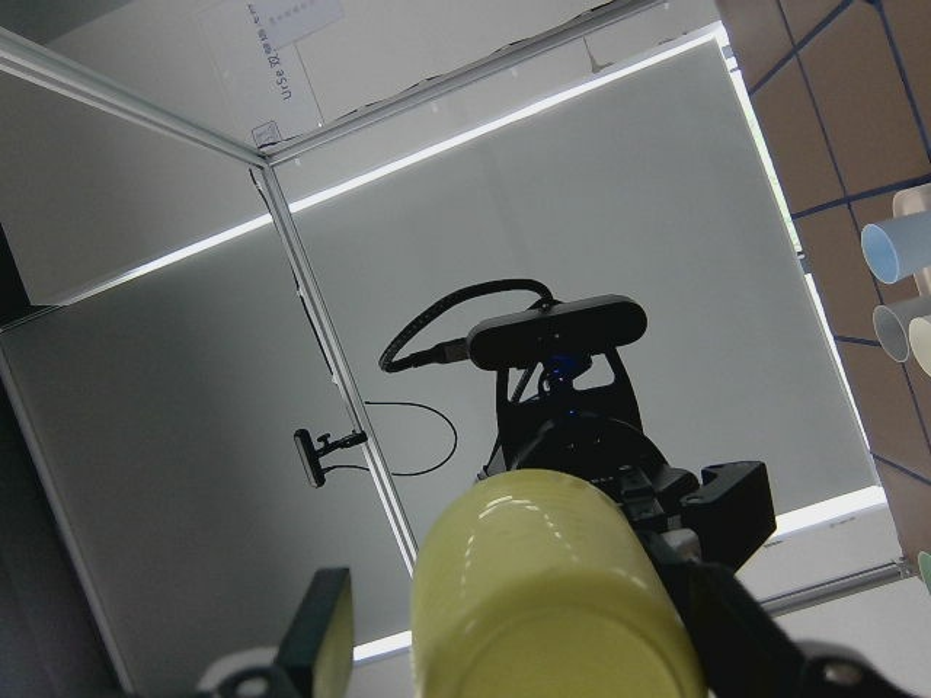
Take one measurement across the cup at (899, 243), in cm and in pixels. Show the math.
Actual size: about 7.0 cm
Edge pixels: (893, 218), (907, 276)
Apparent size = sqrt((907 - 893)^2 + (276 - 218)^2) = 60 px
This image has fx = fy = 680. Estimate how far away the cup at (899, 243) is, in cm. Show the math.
Distance = focal length * actual size / apparent size = 680 * 7.0 / 60 = 79.3 cm
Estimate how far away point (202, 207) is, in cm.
262.3
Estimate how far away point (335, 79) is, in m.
2.514
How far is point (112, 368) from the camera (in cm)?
275.5
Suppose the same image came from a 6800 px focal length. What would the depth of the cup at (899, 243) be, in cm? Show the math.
Distance = focal length * actual size / apparent size = 6800 * 7.0 / 60 = 793.3 cm
